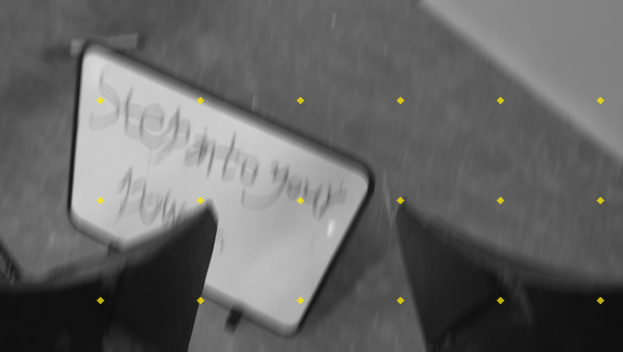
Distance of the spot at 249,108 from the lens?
Estimated at 459 millimetres.

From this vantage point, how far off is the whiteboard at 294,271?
Roughly 313 millimetres from the viewpoint.

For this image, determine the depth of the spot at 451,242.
Depth: 97 millimetres.

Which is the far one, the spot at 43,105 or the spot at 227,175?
The spot at 43,105 sits farther back.

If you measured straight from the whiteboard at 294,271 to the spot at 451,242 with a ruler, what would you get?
Straight line: 235 millimetres.

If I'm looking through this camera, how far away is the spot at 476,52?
525 millimetres.

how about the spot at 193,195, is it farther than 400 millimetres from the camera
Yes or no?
No.

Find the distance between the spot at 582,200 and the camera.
Depth: 451 millimetres.

